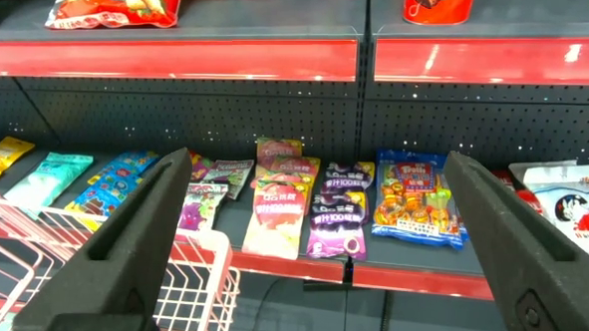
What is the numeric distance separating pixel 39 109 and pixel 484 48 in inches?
39.73

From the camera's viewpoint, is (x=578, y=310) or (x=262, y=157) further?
(x=262, y=157)

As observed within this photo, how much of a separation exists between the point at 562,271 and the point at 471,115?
0.681m

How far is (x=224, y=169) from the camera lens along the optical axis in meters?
0.791

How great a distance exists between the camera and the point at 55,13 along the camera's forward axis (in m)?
0.412

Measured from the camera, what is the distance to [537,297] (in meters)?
0.075

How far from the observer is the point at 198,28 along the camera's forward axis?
37.0 centimetres

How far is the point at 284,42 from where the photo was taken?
328mm

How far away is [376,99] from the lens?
676 millimetres

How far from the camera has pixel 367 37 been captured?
13.28 inches

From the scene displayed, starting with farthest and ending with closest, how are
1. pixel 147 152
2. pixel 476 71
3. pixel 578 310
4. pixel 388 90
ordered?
pixel 147 152
pixel 388 90
pixel 476 71
pixel 578 310

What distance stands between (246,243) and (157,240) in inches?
21.68

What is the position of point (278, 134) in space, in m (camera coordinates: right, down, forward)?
(-0.040, -0.074, 0.783)

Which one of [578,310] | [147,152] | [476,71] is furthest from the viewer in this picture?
[147,152]

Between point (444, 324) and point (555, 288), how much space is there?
958mm

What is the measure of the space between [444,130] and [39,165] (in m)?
1.043

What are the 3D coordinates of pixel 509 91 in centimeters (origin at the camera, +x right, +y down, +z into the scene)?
(40.8, -14.1, 61.9)

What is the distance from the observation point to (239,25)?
37.0 centimetres

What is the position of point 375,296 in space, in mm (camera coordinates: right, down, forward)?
(231, 379, 924)

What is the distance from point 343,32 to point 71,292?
0.316 metres

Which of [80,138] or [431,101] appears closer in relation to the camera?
[431,101]

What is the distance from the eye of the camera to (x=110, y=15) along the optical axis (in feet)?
1.271
